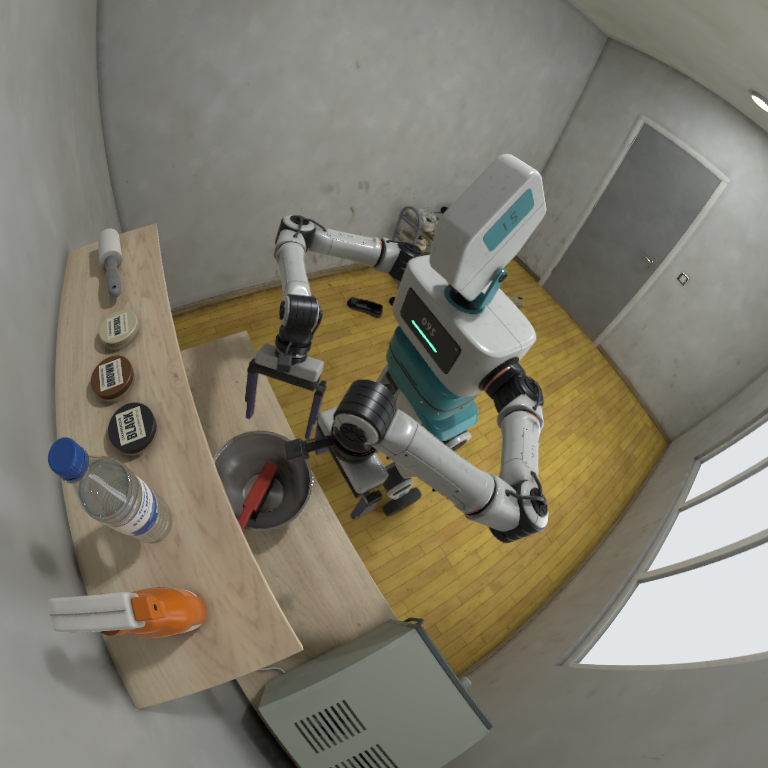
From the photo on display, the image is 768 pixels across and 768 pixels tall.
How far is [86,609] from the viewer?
135 millimetres

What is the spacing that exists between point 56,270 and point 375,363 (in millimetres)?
1892

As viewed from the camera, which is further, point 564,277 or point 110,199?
point 564,277

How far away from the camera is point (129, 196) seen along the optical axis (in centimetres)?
131.4

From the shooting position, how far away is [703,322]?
2017 mm

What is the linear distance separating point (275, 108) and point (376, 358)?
1.626 meters

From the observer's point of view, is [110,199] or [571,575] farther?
[571,575]

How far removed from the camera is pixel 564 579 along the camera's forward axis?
1704 millimetres

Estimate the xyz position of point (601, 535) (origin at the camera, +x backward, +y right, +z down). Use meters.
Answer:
(-1.916, 1.449, 1.009)

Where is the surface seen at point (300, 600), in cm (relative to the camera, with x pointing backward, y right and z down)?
(-76.5, -21.0, 54.5)

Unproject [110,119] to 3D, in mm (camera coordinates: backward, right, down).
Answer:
(-940, -1232, -1191)

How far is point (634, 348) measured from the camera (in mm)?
2671

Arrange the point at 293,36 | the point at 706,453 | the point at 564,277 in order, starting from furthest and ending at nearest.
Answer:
the point at 564,277
the point at 706,453
the point at 293,36

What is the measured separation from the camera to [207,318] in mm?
2159

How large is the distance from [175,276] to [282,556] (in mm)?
1864

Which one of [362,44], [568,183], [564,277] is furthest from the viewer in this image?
[564,277]

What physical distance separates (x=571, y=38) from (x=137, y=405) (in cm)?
340.0

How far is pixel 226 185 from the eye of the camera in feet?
5.300

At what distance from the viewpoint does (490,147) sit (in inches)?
90.38

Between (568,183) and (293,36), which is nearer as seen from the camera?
(293,36)

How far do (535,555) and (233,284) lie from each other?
2576 mm

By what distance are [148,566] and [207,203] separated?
1925mm

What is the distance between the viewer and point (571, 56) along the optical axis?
1.678m
